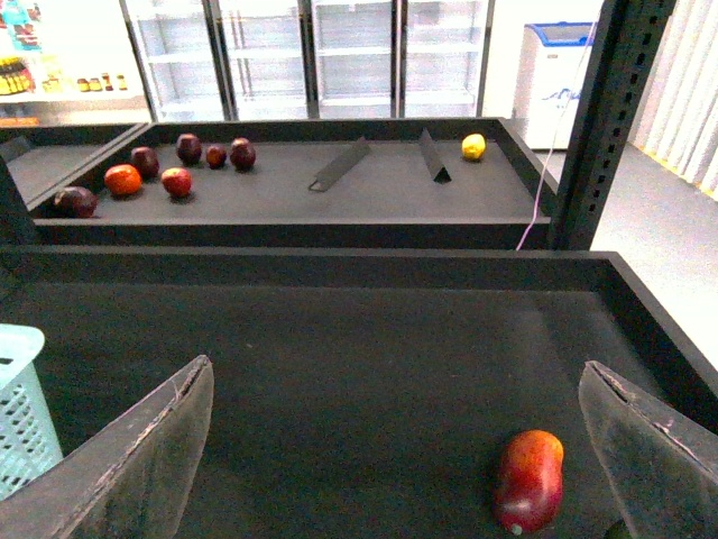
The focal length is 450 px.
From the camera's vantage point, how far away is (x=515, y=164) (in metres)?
1.260

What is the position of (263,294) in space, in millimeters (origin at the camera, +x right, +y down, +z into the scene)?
(-175, 36, 815)

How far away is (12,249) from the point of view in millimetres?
841

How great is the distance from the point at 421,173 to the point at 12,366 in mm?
1058

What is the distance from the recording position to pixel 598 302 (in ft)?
2.559

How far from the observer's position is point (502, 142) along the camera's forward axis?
141.0cm

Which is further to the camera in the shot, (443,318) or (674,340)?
(443,318)

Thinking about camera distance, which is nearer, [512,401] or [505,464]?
[505,464]

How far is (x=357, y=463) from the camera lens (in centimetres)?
53.1

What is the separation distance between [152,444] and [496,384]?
0.615 metres

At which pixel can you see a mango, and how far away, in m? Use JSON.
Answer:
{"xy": [530, 482], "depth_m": 0.446}

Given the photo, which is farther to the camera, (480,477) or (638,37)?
(638,37)

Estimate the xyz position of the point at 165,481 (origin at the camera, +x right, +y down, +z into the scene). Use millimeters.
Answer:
(-35, 37, 79)

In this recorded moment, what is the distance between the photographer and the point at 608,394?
0.090m

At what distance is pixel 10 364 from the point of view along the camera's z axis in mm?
401

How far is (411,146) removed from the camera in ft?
4.786

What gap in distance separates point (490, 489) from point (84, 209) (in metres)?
1.019

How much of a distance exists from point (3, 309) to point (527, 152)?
48.87 inches
